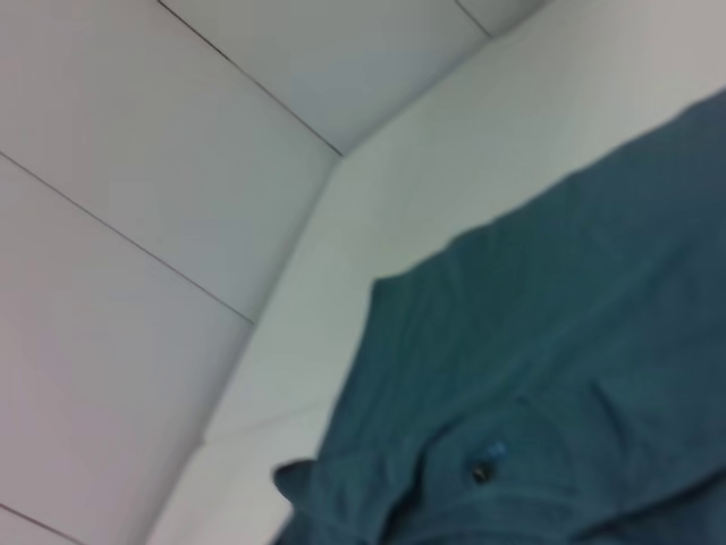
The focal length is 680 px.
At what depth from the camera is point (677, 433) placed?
1.178 ft

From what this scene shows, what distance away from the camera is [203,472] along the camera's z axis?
0.87 m

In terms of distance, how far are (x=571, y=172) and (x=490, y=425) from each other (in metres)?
0.25

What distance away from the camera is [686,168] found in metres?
0.48

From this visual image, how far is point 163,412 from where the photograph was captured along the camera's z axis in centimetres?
96.8

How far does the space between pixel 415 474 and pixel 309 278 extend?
21.15 inches

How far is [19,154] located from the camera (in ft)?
3.07

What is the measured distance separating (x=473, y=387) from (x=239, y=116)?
79.5 centimetres

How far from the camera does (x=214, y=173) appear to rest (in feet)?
3.65

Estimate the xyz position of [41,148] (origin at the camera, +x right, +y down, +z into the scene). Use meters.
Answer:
(-0.452, -0.175, 0.955)

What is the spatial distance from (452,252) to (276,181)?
0.57m

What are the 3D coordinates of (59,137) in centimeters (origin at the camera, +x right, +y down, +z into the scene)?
(-43.6, -19.3, 97.4)

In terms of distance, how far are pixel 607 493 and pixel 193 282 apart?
2.593 feet

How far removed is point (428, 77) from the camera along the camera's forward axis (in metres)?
1.09

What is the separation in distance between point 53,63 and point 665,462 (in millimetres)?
965

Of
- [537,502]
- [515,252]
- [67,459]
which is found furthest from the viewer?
[67,459]

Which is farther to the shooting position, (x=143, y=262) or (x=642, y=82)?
(x=143, y=262)

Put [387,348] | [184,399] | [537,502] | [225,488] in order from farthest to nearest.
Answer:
1. [184,399]
2. [225,488]
3. [387,348]
4. [537,502]

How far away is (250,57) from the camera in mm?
1147

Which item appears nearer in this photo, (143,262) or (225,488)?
(225,488)

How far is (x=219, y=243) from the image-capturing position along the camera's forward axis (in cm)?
109.0

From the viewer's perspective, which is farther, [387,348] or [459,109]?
[459,109]

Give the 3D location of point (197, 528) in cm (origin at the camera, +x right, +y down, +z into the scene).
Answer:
(-19.3, 28.4, 77.7)
